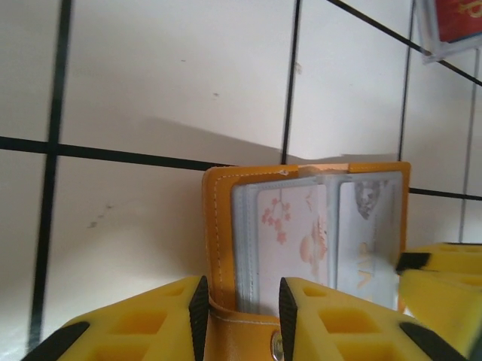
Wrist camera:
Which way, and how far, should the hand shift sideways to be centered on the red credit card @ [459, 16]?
From here, 14.4 cm right.
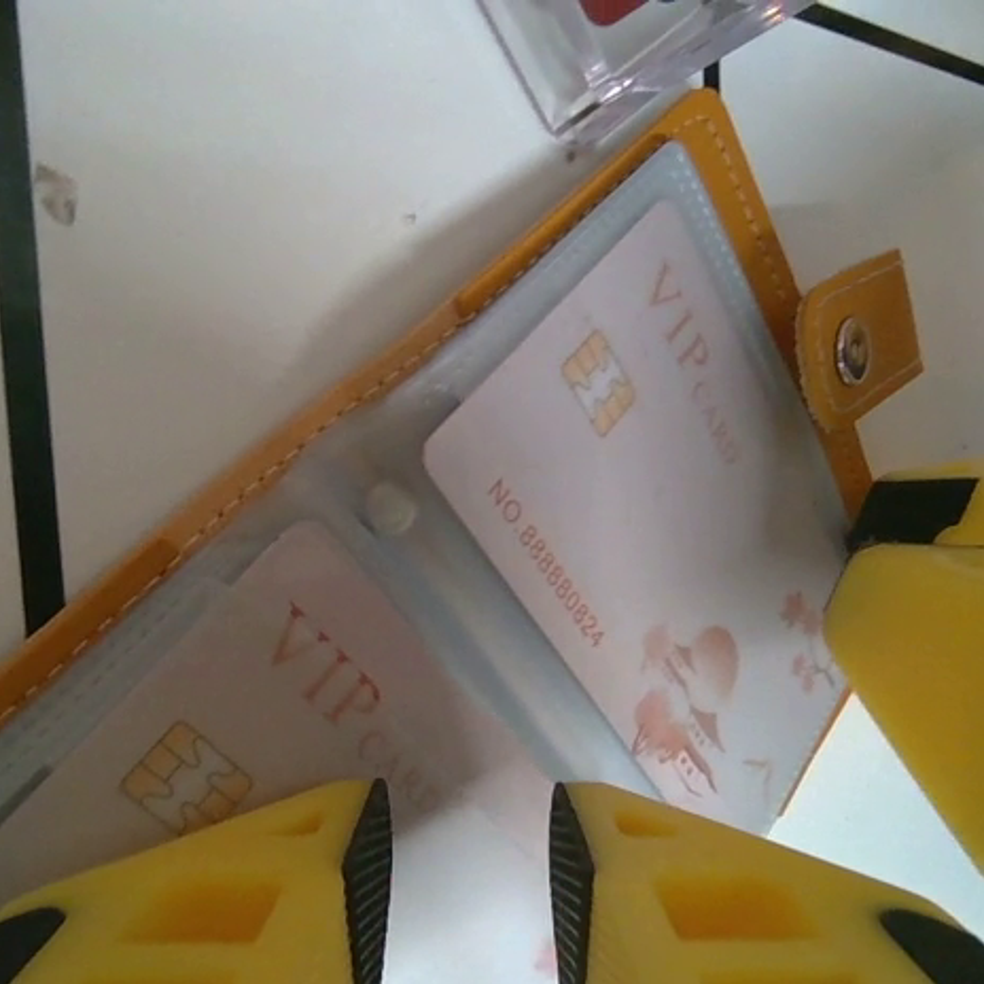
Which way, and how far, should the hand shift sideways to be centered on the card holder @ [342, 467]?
From here, 1.4 cm left.
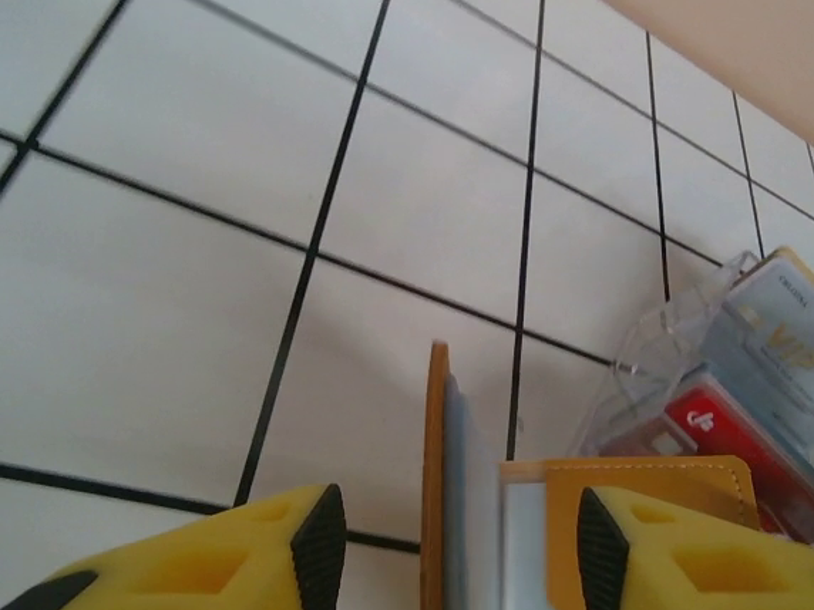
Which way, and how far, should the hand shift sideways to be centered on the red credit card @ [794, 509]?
From here, 13.9 cm right.
